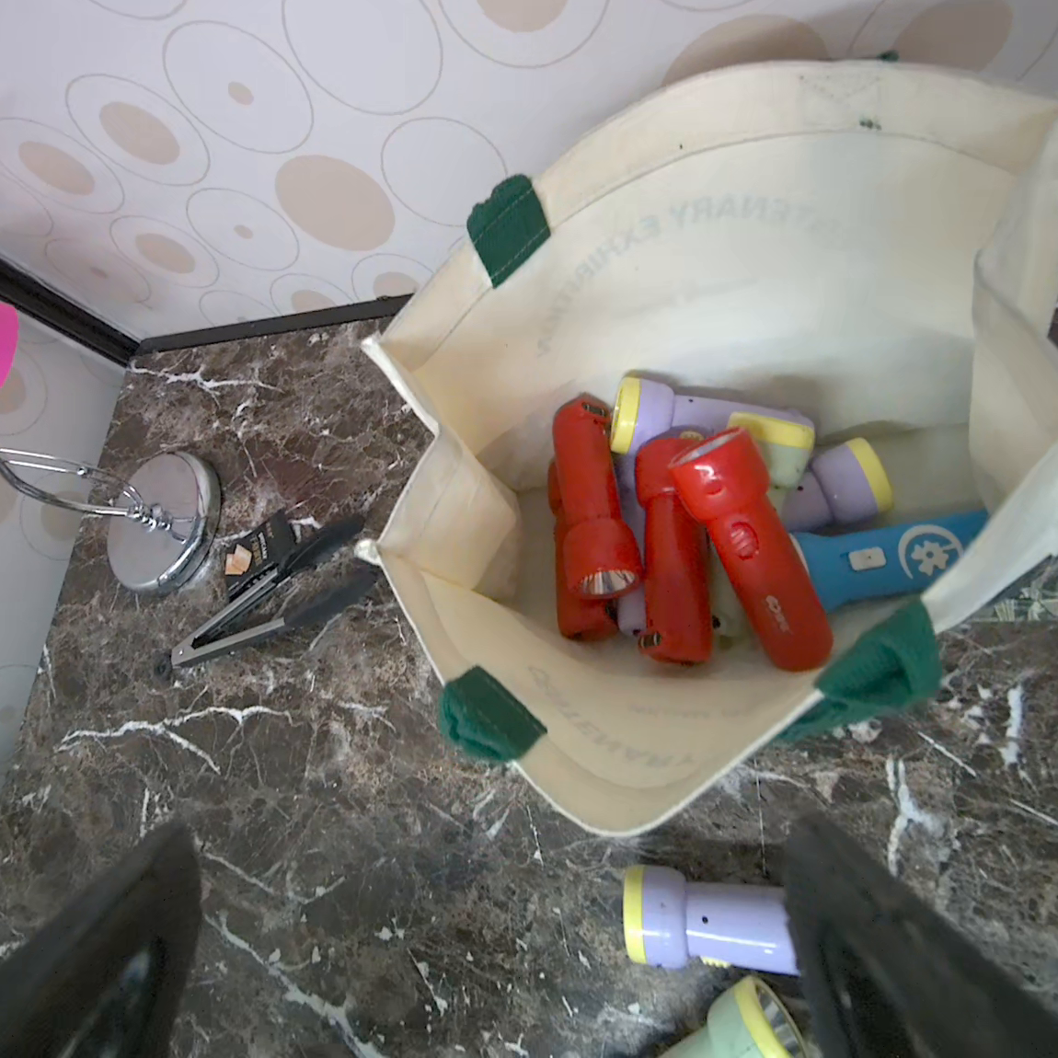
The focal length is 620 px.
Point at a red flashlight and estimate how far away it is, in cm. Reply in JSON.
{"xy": [600, 554], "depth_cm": 35.9}
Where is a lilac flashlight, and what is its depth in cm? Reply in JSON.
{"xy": [710, 922], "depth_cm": 33.3}
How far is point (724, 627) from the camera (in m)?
0.359
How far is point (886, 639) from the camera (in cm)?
17.6
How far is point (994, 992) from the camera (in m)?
0.062
